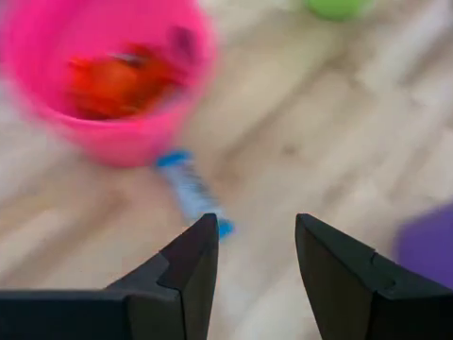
> A scan reads the image's pixels row by row starting from the top. Which does it reach first, the orange-wrapped candy located at x=121, y=83 or the pink cup?
The pink cup.
> To keep clear of the orange-wrapped candy located at x=121, y=83, which way should the gripper head, left or right, from the camera's view?
Right.
